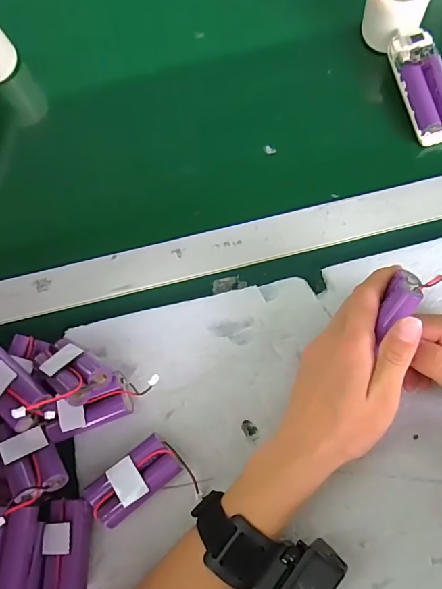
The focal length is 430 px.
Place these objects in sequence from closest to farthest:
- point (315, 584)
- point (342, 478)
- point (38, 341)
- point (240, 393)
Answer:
point (315, 584)
point (342, 478)
point (240, 393)
point (38, 341)

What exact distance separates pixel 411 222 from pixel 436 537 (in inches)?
10.08

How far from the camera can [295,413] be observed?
273 millimetres

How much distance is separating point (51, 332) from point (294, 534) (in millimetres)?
259

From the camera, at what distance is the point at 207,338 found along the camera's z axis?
1.172 feet

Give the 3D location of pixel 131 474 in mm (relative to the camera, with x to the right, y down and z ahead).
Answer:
(-64, 131, 307)

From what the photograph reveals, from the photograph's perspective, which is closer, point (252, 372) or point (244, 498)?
point (244, 498)

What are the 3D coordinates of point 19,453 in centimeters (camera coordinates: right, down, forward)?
(-14.6, 11.8, 32.2)

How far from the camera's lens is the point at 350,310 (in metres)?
0.274

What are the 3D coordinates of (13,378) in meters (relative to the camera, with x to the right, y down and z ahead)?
(-0.154, 0.065, 0.338)

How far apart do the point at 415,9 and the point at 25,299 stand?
0.437m

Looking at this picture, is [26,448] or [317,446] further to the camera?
[26,448]

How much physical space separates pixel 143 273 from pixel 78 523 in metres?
0.210

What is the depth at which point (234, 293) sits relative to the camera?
1.214ft

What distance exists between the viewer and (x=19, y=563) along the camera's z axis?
0.299 meters

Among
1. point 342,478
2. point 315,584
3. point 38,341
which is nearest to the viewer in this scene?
point 315,584

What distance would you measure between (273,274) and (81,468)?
221 mm

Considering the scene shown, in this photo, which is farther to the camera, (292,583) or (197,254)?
(197,254)

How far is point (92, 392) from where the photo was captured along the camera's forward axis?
12.88 inches

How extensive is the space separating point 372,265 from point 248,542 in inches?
9.26

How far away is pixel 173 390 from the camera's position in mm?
346

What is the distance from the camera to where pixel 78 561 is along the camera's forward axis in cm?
30.0

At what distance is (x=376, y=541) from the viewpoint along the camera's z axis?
11.04 inches
